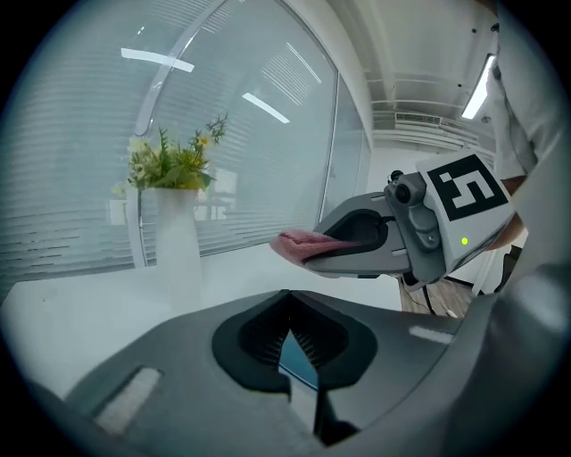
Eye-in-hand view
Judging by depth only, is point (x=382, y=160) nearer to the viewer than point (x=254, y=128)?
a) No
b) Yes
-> a
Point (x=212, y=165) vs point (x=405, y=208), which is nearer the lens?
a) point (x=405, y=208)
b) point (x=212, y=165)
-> a
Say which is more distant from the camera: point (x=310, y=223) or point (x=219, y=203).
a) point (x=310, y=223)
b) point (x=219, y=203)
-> a
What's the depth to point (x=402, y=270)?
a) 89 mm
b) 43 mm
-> a
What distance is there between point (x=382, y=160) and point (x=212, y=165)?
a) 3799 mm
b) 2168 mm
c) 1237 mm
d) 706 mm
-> a
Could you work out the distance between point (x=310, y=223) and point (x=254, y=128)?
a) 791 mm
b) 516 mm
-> a
